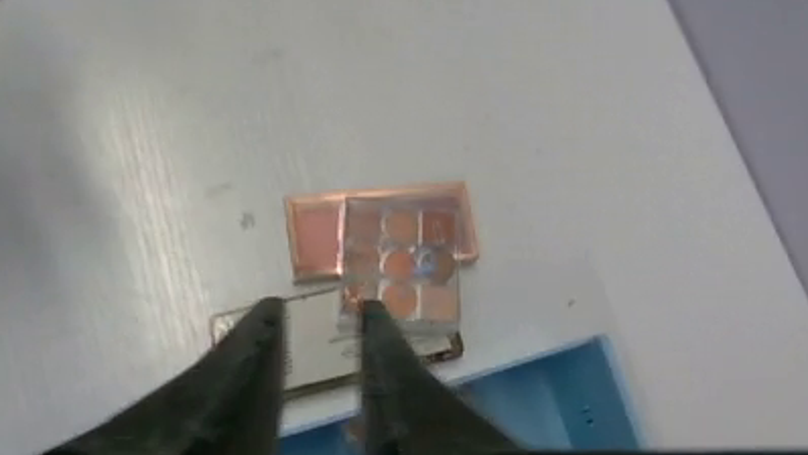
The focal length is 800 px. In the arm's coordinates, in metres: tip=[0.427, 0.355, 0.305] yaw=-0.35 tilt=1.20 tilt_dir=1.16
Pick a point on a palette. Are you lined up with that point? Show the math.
Palette: pixel (398, 240)
Spot straight below the gripper: (257, 423)
Error right in the picture ≈ 0.072 m
Error up in the picture ≈ 0.098 m
Picture right, in the arm's axes = (cos(yaw), sin(yaw)) = (cos(-0.35), sin(-0.35)) = (0.939, -0.343)
Picture up, in the arm's axes = (-sin(yaw), cos(yaw)) = (0.343, 0.939)
Move = error right × picture right + error up × picture up = 0.072 × (0.939, -0.343) + 0.098 × (0.343, 0.939) = (0.101, 0.067) m
New position = tip + move = (0.427, 0.355) + (0.101, 0.067) = (0.528, 0.422) m
Length of the move = √(0.101² + 0.067²) = 0.121 m
Lined up (within 0.02 m)? 0.121 ≥ 0.02, so no
